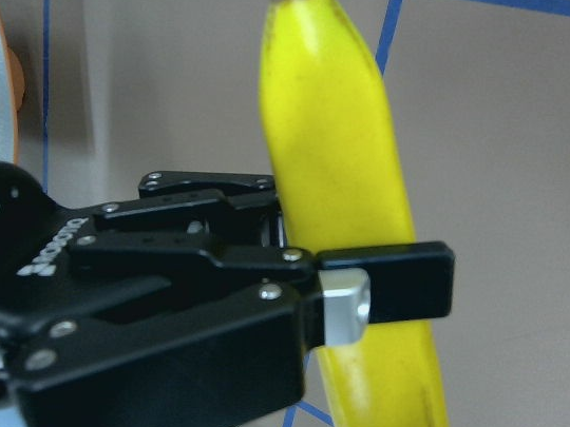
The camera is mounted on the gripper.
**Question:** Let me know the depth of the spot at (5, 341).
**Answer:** It's about 10.8 cm away.

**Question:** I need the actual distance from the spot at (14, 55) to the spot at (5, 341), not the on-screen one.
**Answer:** Looks like 58.6 cm.

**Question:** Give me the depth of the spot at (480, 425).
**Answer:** 40.8 cm or so.

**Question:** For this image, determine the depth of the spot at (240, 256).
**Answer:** 12.5 cm.

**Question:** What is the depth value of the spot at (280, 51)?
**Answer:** It's 13.0 cm away.

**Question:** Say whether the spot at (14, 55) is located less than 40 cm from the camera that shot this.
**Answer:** nope

